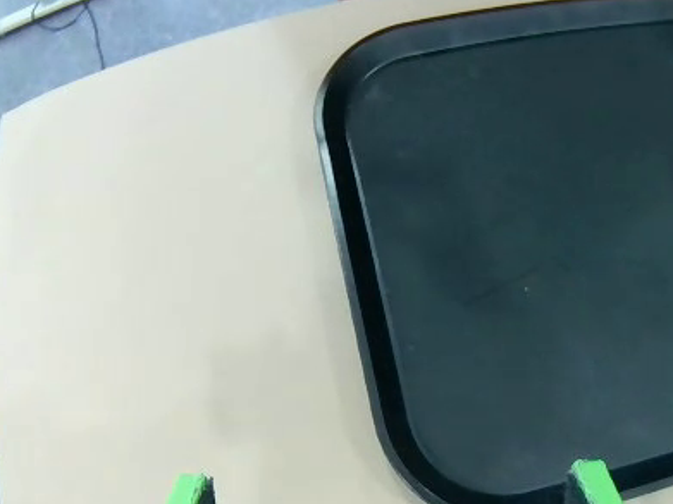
1. Along the viewing direction, how far away is the surface at (26,313)?
about 0.327 m
2. In terms of depth, which comes first from the camera: the surface at (116,52) or the surface at (133,401)?
the surface at (133,401)
3. depth from camera for the surface at (81,64)
about 1.541 m
